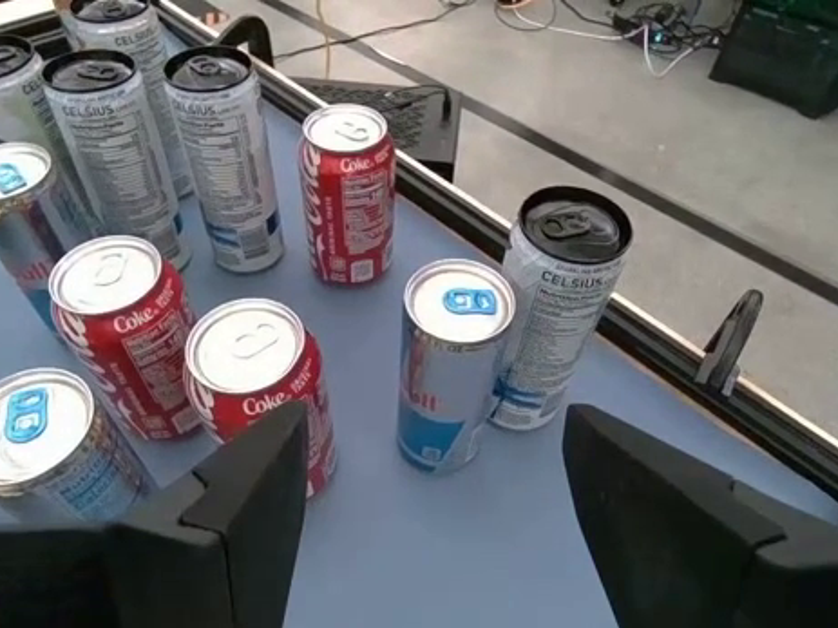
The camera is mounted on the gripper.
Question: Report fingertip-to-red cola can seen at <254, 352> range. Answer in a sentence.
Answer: Distance from the claw tips to the red cola can seen at <254, 352> is estimated at 174 millimetres.

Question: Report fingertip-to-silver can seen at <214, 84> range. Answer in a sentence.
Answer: Distance from the claw tips to the silver can seen at <214, 84> is estimated at 318 millimetres.

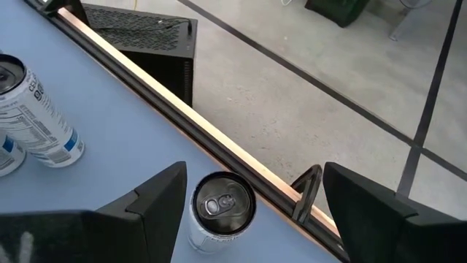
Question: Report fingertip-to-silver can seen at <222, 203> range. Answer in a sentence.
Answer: Distance from the claw tips to the silver can seen at <222, 203> is estimated at 97 millimetres.

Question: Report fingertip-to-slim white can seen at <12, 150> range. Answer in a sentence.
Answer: Distance from the claw tips to the slim white can seen at <12, 150> is estimated at 360 millimetres.

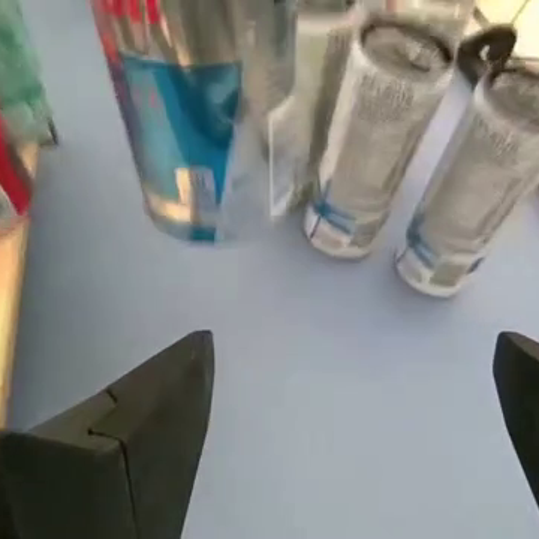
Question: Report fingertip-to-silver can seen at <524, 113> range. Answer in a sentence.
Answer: Distance from the claw tips to the silver can seen at <524, 113> is estimated at 186 millimetres.

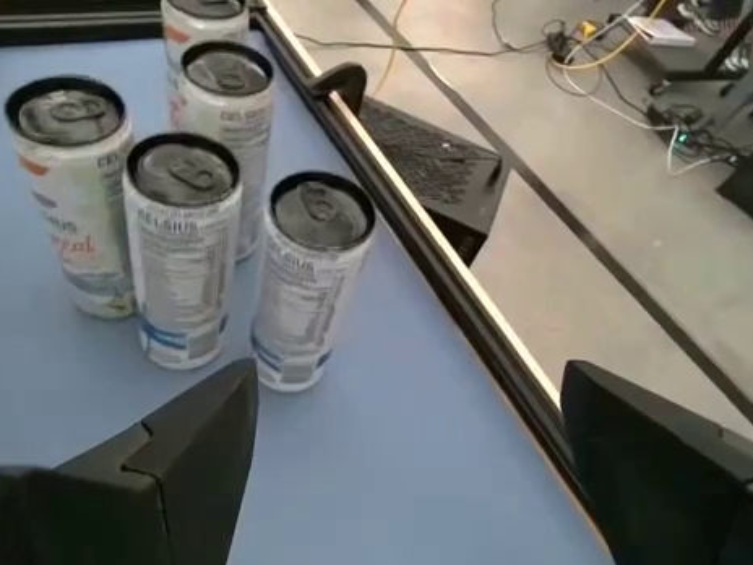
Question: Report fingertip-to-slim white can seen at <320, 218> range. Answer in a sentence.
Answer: Distance from the claw tips to the slim white can seen at <320, 218> is estimated at 162 millimetres.

